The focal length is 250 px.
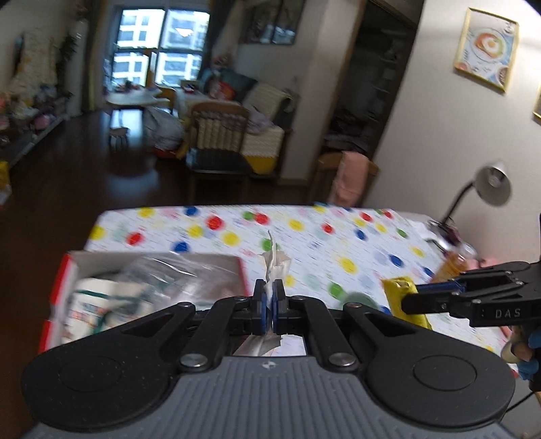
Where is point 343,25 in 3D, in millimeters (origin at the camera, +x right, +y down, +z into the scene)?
(666, -1748, 1633)

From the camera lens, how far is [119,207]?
5.311 feet

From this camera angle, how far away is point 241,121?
1717 mm

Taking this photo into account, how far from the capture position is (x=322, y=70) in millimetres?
1857

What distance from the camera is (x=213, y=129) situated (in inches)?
67.43

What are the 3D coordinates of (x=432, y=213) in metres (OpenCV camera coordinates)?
(0.776, -0.051, 1.007)

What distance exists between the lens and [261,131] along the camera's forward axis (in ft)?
6.136

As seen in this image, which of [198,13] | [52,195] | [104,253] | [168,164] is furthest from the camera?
[198,13]

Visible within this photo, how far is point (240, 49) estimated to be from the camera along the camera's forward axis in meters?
3.309

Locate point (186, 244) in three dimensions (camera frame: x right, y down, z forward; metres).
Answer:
(-0.172, 0.042, 0.515)

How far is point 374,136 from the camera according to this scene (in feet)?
8.995

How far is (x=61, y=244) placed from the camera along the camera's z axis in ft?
3.922

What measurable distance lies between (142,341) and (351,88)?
4.176 m

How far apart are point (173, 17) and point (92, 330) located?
5.040 m

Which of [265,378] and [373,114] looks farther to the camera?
[373,114]

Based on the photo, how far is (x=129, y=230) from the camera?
504mm

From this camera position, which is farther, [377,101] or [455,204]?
[377,101]

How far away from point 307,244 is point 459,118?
0.980 m

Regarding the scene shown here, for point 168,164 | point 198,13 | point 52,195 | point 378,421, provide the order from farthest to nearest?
1. point 198,13
2. point 168,164
3. point 52,195
4. point 378,421

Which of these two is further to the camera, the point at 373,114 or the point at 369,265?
the point at 373,114

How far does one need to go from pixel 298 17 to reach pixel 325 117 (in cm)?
112.6

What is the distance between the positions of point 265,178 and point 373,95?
6.877 ft

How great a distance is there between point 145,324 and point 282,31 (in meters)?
2.979
